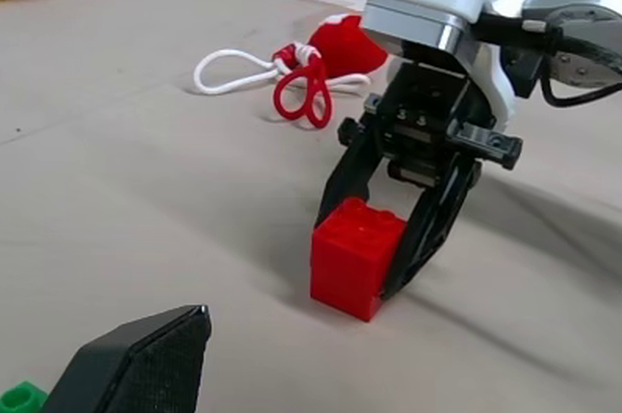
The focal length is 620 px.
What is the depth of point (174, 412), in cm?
8.6
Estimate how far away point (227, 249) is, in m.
0.300
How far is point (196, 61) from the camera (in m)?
0.503
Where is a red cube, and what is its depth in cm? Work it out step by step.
Pixel: (354, 244)
Edges: (334, 307), (366, 206)
Apparent span = √((366 − 334)² + (307 − 206)²) = 106 px
True span ≈ 4.6 cm
Depth = focal length × true span / apparent span = 620 × 4.6 / 106 = 26.9 cm
